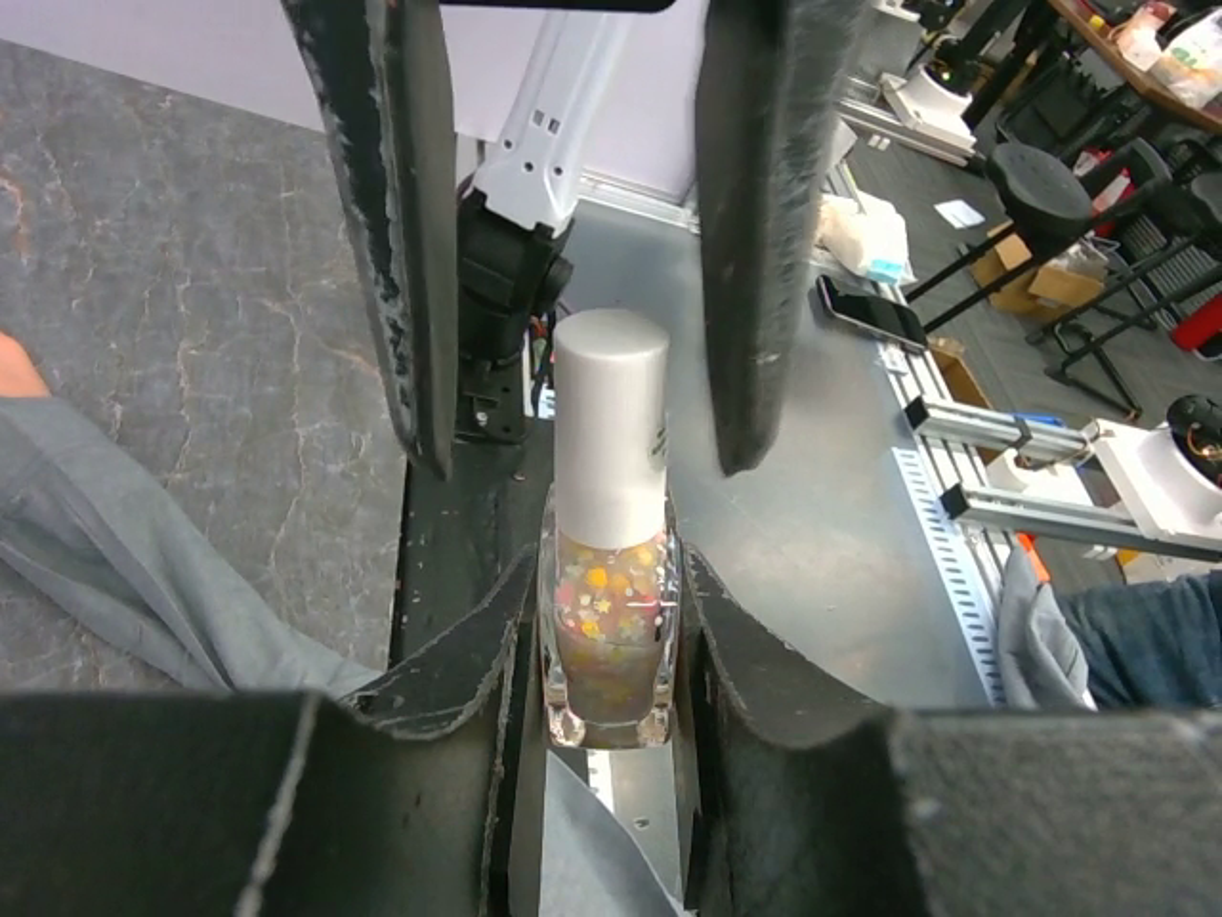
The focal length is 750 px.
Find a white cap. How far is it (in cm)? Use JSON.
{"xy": [608, 348], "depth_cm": 9.3}
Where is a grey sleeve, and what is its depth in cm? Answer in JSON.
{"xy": [96, 533], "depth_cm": 37.6}
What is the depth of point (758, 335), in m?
0.09
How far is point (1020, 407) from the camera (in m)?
2.51
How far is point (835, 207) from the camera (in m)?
0.93
